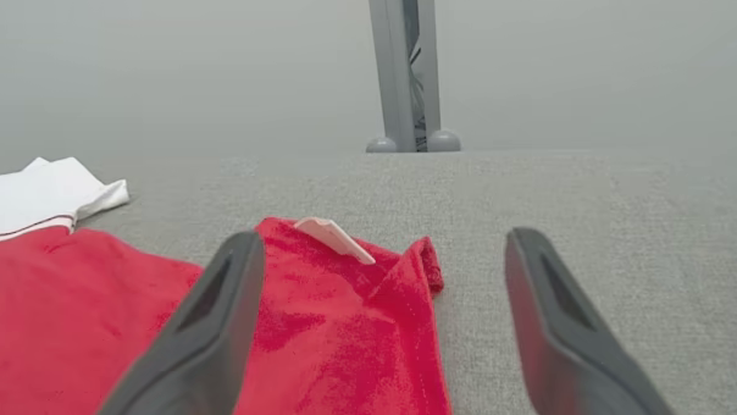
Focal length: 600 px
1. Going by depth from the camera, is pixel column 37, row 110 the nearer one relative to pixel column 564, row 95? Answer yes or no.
no
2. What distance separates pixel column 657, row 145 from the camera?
The camera is 68.8 cm from pixel column 657, row 145.
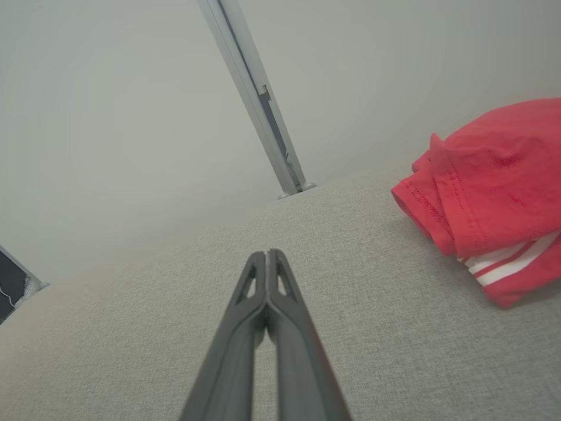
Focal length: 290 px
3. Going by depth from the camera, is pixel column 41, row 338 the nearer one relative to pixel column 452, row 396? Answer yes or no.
no
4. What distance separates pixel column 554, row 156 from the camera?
The camera is 20.0 cm from pixel column 554, row 156.
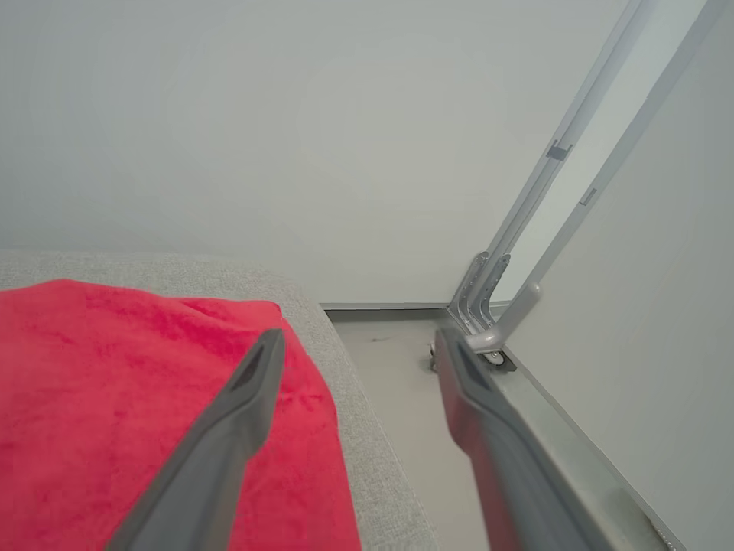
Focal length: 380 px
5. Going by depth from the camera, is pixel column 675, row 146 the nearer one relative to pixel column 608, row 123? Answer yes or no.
yes
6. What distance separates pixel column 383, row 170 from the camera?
The camera is 67.8 cm from pixel column 383, row 170.
